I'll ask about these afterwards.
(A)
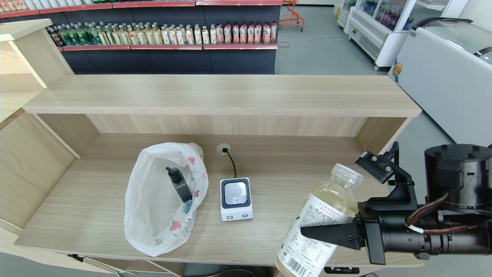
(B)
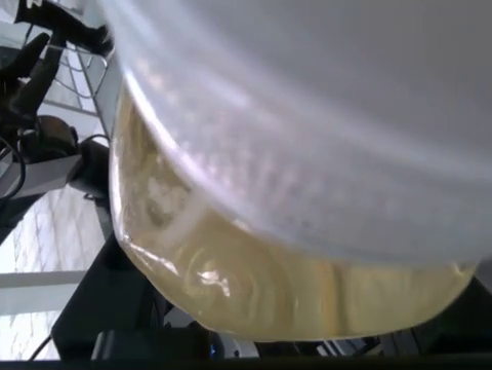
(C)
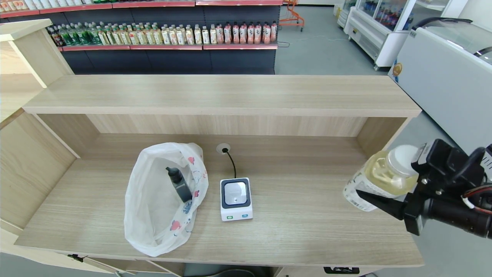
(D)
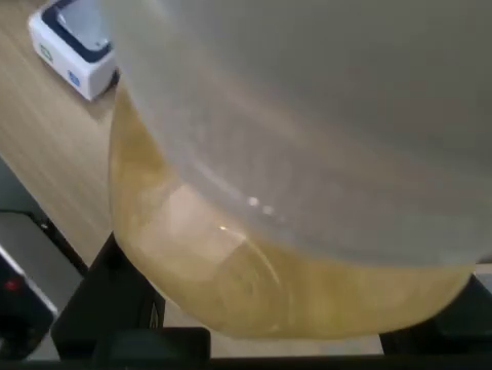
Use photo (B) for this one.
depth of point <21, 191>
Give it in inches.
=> 17.8 in
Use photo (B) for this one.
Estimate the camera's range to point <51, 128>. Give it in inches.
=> 18.8 in
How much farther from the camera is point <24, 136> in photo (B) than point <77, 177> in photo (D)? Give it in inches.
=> 3.2 in
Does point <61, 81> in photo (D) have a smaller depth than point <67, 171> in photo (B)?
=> yep
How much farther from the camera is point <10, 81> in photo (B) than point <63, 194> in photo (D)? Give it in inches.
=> 3.2 in
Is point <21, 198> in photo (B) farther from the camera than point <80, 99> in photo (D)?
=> yep
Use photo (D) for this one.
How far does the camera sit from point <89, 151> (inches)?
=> 14.9 in
